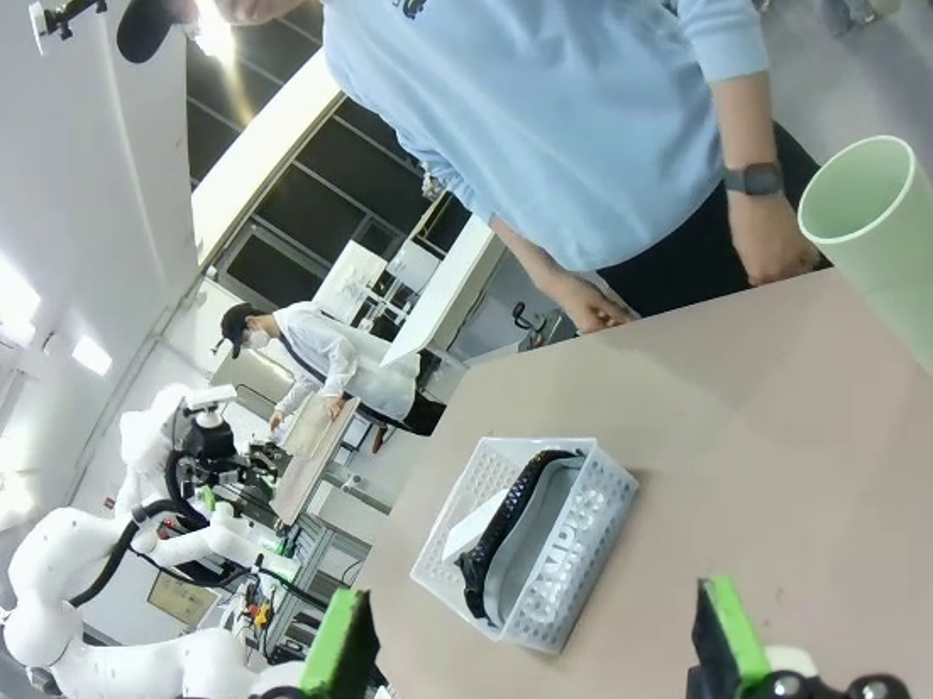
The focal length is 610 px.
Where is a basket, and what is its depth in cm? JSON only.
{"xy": [541, 623], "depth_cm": 54.8}
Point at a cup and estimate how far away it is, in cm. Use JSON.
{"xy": [867, 193], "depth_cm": 33.0}
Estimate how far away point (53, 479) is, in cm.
402.3
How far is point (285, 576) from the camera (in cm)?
220.0
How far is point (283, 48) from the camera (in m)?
4.25
